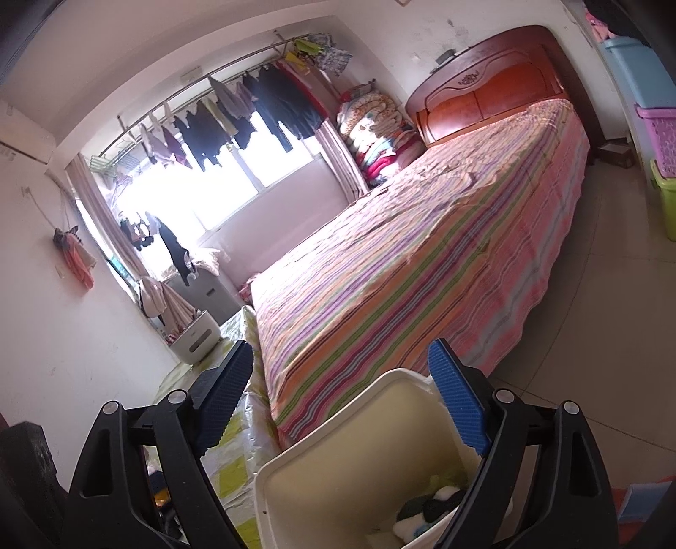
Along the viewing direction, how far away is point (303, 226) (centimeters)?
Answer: I'd say 294.1cm.
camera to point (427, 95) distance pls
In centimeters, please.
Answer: Looks like 183.8cm.
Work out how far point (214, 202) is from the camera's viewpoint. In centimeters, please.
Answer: The camera is 259.2cm from point (214, 202).
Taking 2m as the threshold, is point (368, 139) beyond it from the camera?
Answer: Yep.
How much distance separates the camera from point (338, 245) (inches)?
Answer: Roughly 36.8in from the viewpoint.
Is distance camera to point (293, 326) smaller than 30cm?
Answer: Nope.
